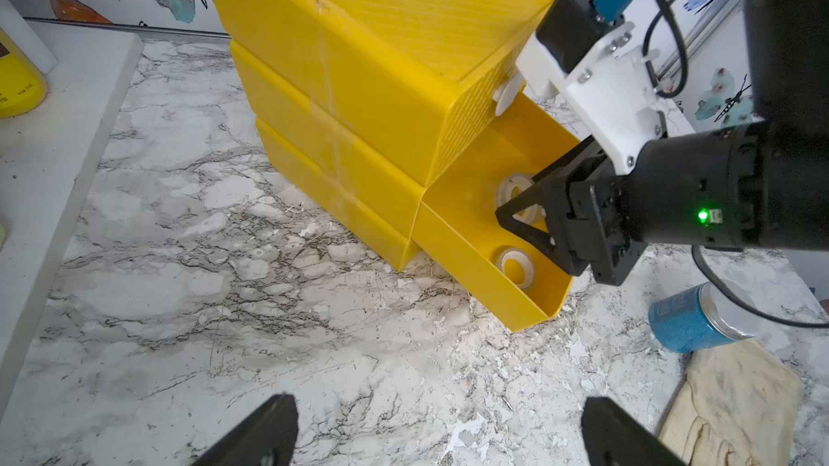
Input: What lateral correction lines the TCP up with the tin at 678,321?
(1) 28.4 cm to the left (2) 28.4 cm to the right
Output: (2)
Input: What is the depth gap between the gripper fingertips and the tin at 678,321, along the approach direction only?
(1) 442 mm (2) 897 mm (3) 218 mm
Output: (3)
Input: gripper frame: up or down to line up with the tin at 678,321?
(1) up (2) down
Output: (2)
